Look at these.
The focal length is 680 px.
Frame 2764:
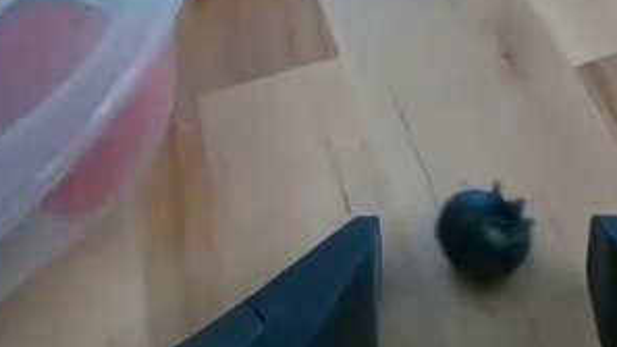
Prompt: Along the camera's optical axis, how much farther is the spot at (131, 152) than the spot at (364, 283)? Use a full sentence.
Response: The depth offset of the spot at (131, 152) relative to the spot at (364, 283) is 0.037 meters.

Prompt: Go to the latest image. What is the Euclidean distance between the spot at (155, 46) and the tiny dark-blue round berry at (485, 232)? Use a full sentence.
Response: As the crow flies, the spot at (155, 46) to the tiny dark-blue round berry at (485, 232) is 0.057 meters.

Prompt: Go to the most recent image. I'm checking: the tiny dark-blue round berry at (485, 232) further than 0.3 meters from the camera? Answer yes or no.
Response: no

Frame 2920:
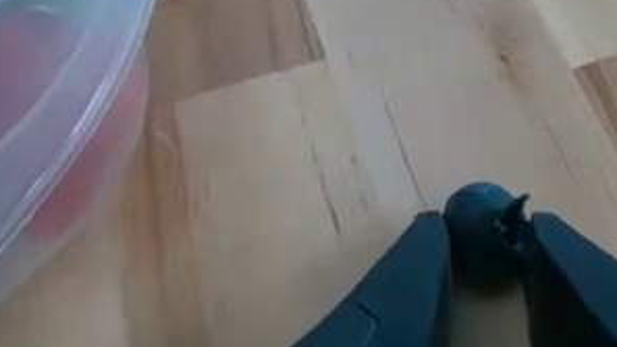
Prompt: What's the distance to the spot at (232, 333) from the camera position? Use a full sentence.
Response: From the viewpoint of this photo, the spot at (232, 333) is 0.107 meters away.

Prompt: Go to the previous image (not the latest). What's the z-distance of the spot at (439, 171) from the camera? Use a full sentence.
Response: The camera sees the spot at (439, 171) at a depth of 0.120 meters.

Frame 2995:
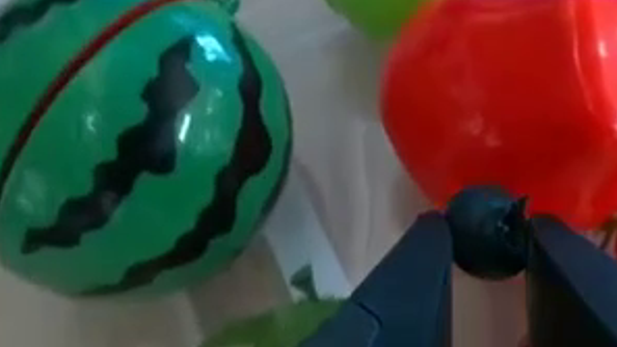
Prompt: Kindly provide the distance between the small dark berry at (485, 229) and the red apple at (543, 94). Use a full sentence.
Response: The Euclidean distance from the small dark berry at (485, 229) to the red apple at (543, 94) measures 0.024 meters.

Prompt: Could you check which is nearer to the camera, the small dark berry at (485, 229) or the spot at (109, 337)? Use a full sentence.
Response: Out of the small dark berry at (485, 229) and the spot at (109, 337), closest to the camera is the small dark berry at (485, 229).

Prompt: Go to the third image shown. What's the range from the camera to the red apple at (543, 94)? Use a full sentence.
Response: The estimated depth of the red apple at (543, 94) from the camera is 0.105 meters.

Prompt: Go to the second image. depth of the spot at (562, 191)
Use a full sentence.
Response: The distance from the camera to the spot at (562, 191) is 0.109 meters.

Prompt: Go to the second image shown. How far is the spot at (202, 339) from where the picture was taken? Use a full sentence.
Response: The spot at (202, 339) sits 0.107 meters from the camera.

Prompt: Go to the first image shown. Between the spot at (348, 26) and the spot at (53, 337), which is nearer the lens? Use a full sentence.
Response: Out of the spot at (53, 337) and the spot at (348, 26), closest to the camera is the spot at (53, 337).

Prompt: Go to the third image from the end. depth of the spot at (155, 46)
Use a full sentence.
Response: The camera is separated from the spot at (155, 46) by 0.102 meters.

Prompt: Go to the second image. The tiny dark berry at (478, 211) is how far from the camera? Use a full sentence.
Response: Along the camera's viewing axis, the tiny dark berry at (478, 211) is 0.105 meters out.

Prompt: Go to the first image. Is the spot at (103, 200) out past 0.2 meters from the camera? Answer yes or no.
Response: no

